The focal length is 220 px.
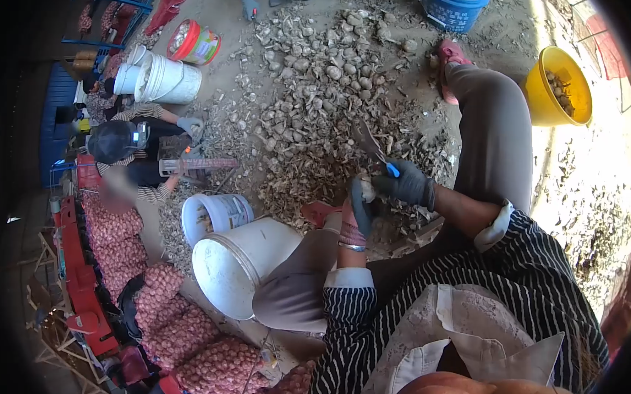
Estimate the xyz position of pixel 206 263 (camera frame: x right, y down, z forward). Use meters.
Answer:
(-0.416, 0.251, 0.730)

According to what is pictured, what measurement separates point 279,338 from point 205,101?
4.595ft

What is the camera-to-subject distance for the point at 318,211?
75.4 cm

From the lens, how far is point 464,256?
1.071ft

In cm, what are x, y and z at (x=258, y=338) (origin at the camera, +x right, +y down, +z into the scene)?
(-37.1, 89.8, 113.6)

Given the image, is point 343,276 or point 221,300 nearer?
point 343,276

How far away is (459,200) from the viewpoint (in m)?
0.321

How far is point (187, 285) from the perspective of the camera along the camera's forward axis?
145.5 cm

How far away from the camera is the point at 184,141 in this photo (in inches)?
44.70

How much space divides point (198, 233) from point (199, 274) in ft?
0.867

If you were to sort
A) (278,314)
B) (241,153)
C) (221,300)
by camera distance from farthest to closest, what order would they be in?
(241,153) → (221,300) → (278,314)

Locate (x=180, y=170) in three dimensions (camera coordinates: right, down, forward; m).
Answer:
(-0.533, -0.107, 0.733)

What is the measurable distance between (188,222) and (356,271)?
767 millimetres

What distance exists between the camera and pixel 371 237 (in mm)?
765

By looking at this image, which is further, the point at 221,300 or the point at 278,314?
the point at 221,300

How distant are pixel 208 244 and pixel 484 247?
823 millimetres

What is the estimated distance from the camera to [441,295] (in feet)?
0.838

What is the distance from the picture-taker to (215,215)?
0.765 metres

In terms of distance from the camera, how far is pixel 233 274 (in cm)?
83.1

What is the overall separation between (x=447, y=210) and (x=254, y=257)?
0.520 metres

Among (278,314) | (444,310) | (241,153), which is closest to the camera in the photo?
(444,310)

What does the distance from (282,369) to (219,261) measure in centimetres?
93.8

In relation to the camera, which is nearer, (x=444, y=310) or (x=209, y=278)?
(x=444, y=310)
